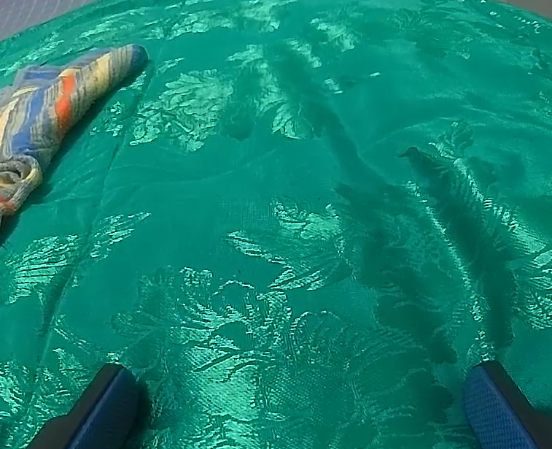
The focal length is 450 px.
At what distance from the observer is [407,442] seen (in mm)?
81

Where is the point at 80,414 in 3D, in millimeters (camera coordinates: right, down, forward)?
(-40, 38, 79)

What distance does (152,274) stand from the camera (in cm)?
12.8

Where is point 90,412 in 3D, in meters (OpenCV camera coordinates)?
(-0.039, 0.038, 0.080)

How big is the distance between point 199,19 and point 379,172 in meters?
0.314

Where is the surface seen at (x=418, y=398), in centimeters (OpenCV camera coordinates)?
(3.1, 3.7, 8.8)

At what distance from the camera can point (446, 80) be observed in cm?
19.4

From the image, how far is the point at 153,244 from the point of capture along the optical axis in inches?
5.47

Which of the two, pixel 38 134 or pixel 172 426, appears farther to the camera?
pixel 38 134

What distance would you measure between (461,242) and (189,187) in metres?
0.096

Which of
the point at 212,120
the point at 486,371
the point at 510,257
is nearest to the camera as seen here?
the point at 486,371

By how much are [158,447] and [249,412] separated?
0.022m

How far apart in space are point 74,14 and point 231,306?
854 millimetres

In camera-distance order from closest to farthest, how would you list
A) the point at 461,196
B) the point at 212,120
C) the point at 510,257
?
the point at 510,257, the point at 461,196, the point at 212,120

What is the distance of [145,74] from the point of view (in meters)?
0.281

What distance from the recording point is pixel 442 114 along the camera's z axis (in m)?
0.170

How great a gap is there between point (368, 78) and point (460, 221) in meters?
0.111

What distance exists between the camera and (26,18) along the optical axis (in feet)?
3.610

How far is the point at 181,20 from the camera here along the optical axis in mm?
403

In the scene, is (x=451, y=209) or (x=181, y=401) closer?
(x=181, y=401)

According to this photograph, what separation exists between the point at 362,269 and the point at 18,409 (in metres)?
0.100

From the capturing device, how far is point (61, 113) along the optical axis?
0.235 metres
